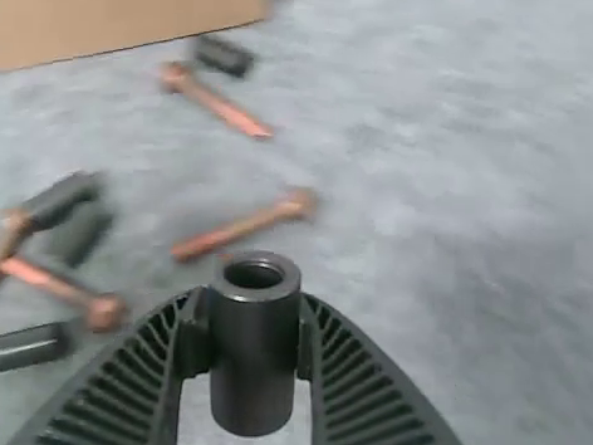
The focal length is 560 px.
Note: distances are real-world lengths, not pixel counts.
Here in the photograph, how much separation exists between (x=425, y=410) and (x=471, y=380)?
6.87 inches

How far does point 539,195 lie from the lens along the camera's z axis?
28.3cm

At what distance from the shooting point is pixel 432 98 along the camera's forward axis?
31.4cm

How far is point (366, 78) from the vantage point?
32.5 cm

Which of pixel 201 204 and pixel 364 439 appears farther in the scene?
pixel 201 204

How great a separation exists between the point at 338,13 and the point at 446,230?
0.513 feet

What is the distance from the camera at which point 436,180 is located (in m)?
0.29

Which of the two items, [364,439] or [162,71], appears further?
[162,71]

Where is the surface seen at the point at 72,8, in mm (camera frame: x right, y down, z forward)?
(-127, -121, 317)

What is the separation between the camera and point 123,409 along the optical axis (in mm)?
90

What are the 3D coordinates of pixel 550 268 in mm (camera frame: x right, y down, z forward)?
(119, 21, 268)

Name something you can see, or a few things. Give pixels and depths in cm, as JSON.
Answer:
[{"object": "black sleeve", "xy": [253, 353], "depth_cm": 12.1}]

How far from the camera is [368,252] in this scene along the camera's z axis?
28.2cm

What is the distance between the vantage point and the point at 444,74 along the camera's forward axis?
1.048 feet

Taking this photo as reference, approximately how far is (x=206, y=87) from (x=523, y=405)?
236 mm

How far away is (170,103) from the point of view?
33.5cm

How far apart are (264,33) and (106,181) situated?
13.2cm

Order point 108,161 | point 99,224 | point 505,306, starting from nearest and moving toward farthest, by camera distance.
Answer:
point 505,306 < point 99,224 < point 108,161
